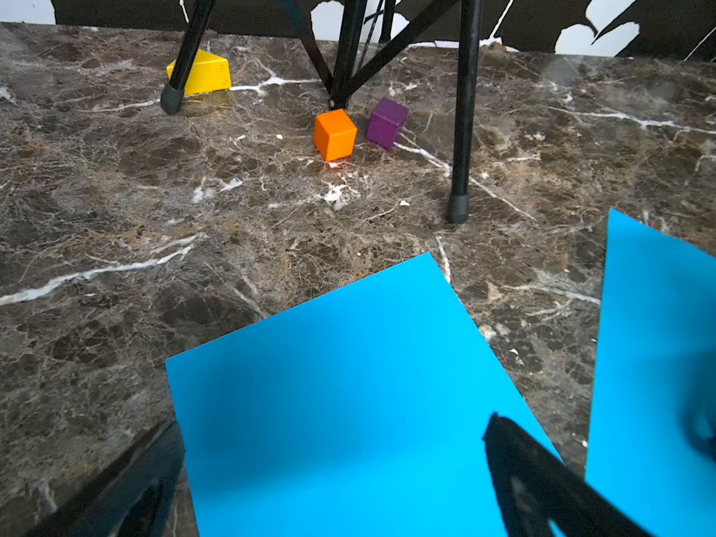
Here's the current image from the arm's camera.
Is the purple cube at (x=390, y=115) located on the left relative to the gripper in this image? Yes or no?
no
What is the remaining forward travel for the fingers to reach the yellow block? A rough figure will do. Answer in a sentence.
The fingertips would draw even with the yellow block after a forward move of 30 centimeters.
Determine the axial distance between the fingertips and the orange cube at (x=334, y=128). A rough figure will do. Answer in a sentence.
The approach-axis offset between the TCP and the orange cube at (x=334, y=128) is 24 centimeters.
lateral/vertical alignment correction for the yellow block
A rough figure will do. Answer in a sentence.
For a straight-on approach to the yellow block, shift the end effector 12 centimeters left and 10 centimeters up.
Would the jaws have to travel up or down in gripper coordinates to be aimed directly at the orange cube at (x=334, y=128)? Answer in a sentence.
For pointing at the orange cube at (x=334, y=128), the required vertical shift in the tool frame is up.
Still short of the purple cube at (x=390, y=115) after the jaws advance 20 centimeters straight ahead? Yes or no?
yes
